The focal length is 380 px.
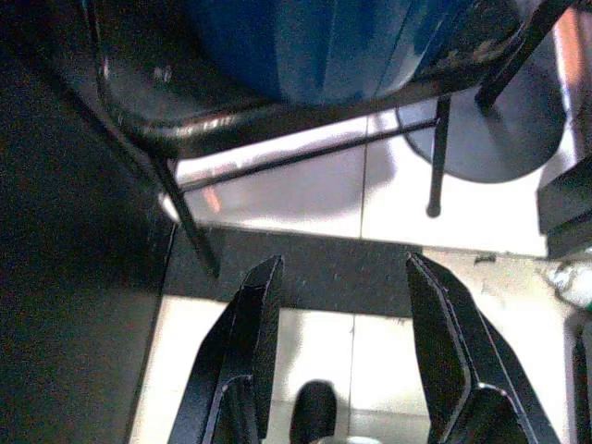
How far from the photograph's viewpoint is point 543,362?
24.97 inches

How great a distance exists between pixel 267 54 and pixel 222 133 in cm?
7.7

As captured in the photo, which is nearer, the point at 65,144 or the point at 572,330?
the point at 65,144

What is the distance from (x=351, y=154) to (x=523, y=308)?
414 mm

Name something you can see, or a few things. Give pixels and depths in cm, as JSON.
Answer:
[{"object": "dark mat", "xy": [314, 268], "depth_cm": 65.8}]

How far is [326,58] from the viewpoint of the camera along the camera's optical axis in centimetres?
26.9

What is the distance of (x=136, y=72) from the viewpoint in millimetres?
318

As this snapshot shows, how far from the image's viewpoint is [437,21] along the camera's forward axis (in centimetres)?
26.9

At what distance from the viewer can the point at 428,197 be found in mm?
695

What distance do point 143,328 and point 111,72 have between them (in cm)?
42.7

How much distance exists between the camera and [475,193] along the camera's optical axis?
27.45 inches

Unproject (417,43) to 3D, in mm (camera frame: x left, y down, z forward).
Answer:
(-86, -132, 278)

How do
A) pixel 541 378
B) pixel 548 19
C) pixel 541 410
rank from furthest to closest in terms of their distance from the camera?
pixel 541 378 > pixel 548 19 > pixel 541 410

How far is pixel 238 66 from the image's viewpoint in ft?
0.97

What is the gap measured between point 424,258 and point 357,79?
0.732ft

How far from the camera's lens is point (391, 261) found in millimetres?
662

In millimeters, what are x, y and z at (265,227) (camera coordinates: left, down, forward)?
(65, 11, 678)

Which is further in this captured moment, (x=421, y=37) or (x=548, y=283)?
(x=548, y=283)
